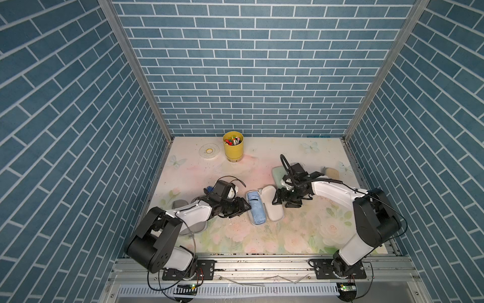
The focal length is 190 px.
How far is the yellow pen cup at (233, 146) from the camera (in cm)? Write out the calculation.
Edge pixels: (233, 130), (233, 162)
True size ≈ 18.2 cm
Size in the image = 162 - 130 = 32 px
Distance from the camera = focal length · true size / size in the image = 190 · 18.2 / 32 = 108.1 cm
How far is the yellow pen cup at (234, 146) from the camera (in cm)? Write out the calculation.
Edge pixels: (224, 146), (243, 146)
True size ≈ 10.6 cm
Size in the image = 243 - 224 = 19 px
Distance from the camera = focal length · true size / size in the image = 190 · 10.6 / 19 = 106.0 cm
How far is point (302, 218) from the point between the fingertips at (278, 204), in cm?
13.1
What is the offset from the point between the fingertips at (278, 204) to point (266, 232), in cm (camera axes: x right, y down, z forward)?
-6.3, 11.7, -3.6
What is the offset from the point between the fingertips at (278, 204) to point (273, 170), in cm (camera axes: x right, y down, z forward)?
-0.8, -15.0, 14.2
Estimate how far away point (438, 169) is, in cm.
66.0
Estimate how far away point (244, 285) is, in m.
0.722
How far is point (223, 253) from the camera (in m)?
0.816
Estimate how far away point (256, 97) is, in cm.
103.8
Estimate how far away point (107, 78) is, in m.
0.740
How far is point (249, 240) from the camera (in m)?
0.827
